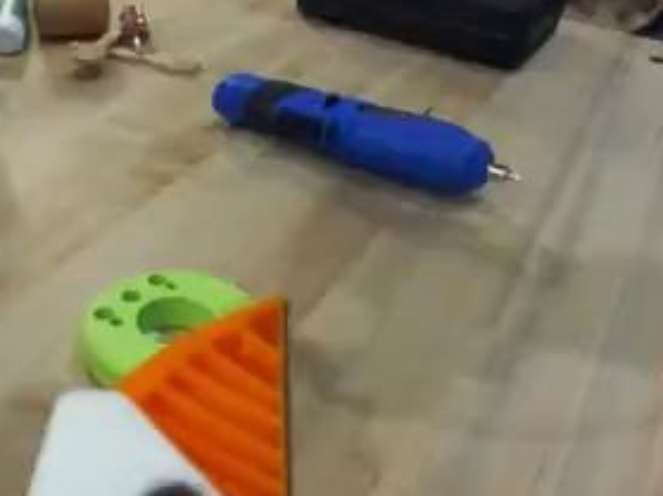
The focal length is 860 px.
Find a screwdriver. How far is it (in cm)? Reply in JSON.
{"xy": [345, 129], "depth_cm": 58.4}
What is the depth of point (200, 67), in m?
0.725
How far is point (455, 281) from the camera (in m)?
0.506
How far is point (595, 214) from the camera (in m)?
0.585
